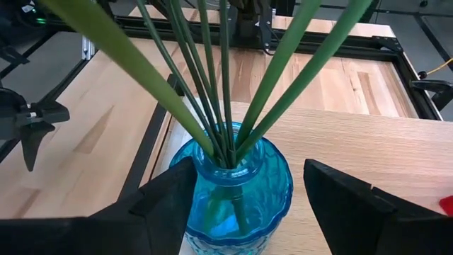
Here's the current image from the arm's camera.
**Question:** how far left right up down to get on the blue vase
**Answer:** left 1 cm; down 1 cm

